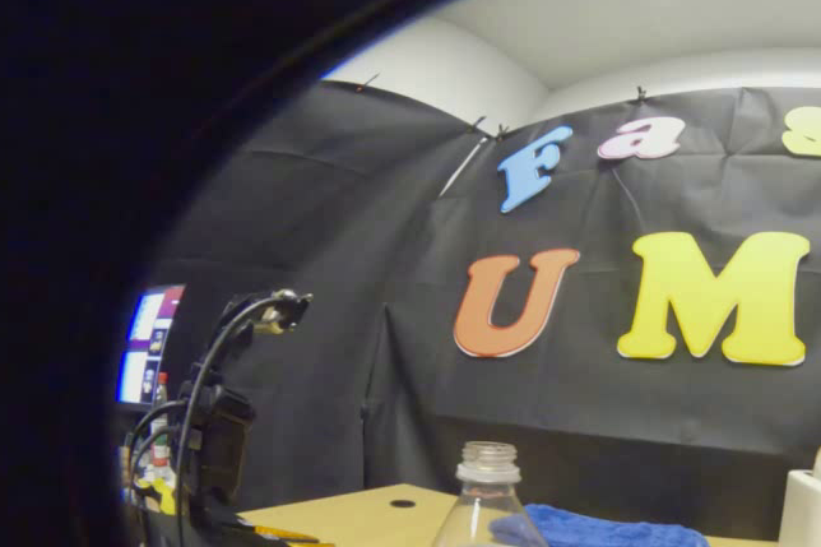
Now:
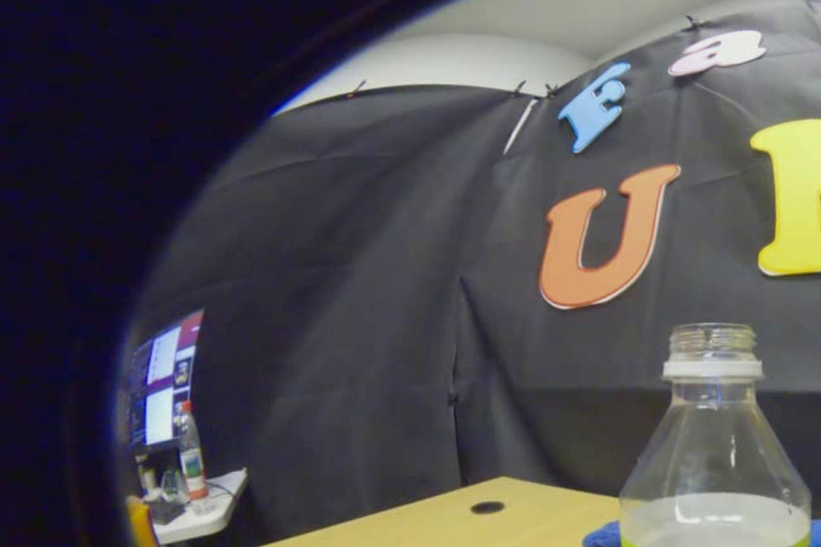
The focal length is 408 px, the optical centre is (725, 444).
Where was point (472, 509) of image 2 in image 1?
[390, 503]
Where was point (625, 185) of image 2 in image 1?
[535, 259]
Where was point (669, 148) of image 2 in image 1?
[576, 231]
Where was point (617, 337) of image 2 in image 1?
[510, 385]
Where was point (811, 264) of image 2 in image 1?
[651, 352]
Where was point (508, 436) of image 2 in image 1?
[407, 451]
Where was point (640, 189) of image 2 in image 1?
[546, 266]
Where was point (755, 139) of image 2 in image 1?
[636, 244]
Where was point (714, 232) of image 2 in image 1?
[591, 317]
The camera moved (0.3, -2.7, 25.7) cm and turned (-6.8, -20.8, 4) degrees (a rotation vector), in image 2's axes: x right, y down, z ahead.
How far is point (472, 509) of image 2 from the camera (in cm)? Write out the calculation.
Match in image 1: (390, 503)
Lens distortion: too large to triangulate
Depth by eye ≈ 55.8 cm
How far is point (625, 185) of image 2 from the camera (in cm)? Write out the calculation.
Match in image 1: (535, 259)
Lens distortion: too large to triangulate
Depth by eye ≈ 60.5 cm
